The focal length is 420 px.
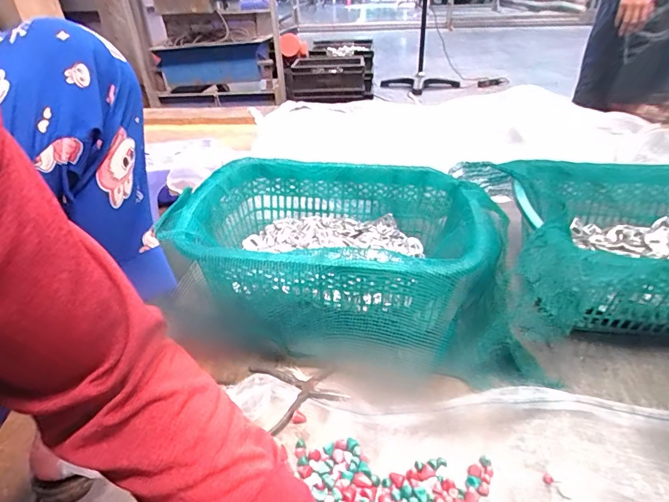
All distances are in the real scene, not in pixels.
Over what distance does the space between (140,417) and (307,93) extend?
7.068 ft

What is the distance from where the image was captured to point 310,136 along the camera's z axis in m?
1.71

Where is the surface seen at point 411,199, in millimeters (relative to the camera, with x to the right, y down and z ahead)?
(153, -101, 821)

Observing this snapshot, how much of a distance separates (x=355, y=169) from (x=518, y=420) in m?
0.51

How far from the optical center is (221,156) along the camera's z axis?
1187 millimetres

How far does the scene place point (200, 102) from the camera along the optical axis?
2.32 meters

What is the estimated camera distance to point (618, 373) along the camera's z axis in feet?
1.94

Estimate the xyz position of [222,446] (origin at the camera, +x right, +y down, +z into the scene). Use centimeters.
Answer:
(-6.9, 12.0, 25.6)

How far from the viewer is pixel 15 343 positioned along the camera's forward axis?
19.9cm

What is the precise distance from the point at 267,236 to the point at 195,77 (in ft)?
6.59

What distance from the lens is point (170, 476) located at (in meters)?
0.25

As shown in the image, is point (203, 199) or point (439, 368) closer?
point (439, 368)

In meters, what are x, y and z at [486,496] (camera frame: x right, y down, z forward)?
(0.164, 0.264, 0.447)

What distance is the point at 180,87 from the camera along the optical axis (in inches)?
96.23

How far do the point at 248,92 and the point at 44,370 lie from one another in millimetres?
2374

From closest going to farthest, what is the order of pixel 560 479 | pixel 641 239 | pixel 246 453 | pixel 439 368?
1. pixel 246 453
2. pixel 560 479
3. pixel 439 368
4. pixel 641 239

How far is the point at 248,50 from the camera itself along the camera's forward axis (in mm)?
2228

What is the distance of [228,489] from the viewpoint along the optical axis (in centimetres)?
25.1

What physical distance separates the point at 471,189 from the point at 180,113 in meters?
1.86

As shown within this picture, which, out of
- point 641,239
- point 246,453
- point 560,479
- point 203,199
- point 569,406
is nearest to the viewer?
point 246,453

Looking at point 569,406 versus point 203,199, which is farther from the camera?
point 203,199

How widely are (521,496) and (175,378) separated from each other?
1.300ft
